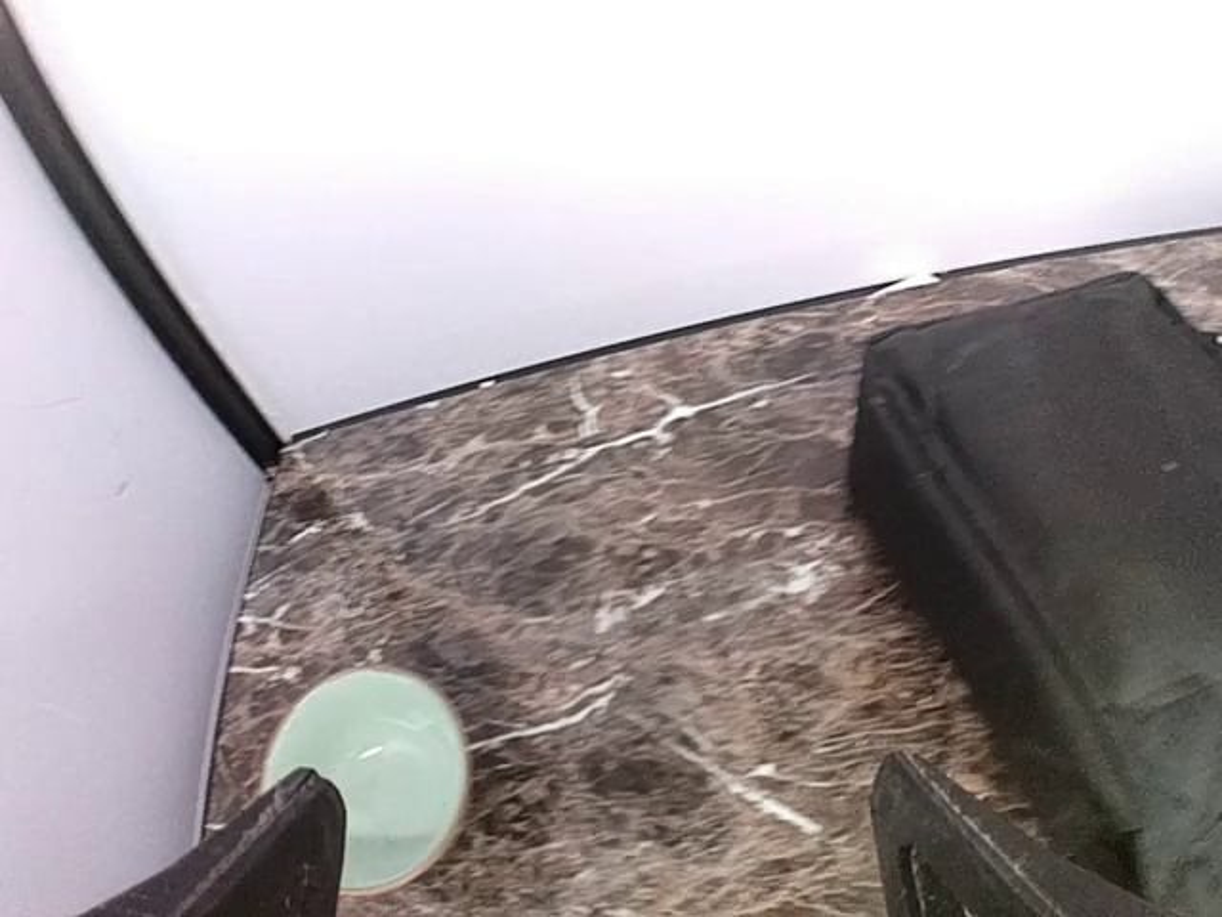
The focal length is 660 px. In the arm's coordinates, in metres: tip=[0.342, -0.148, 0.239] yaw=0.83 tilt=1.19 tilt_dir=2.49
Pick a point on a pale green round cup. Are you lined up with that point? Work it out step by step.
Pale green round cup: at (371, 774)
Spot straight below the gripper: (713, 907)
Offset right in the image ≈ -0.167 m
Offset up in the image ≈ 0.065 m
Image right, in the arm's axes = (cos(yaw), sin(yaw)) = (cos(0.83), sin(0.83)) = (0.675, 0.738)
Image up, in the arm's axes = (-sin(yaw), cos(yaw)) = (-0.738, 0.675)
Move = offset right * image right + offset up * image up = -0.167 * (0.675, 0.738) + 0.065 * (-0.738, 0.675) = (-0.161, -0.079) m
Target = tip + move = (0.342, -0.148) + (-0.161, -0.079) = (0.181, -0.227) m
Distance to move = sqrt((-0.161)^2 + (-0.079)^2) = 0.179 m
Lined up (within 0.02 m)? 0.179 >= 0.02, so no
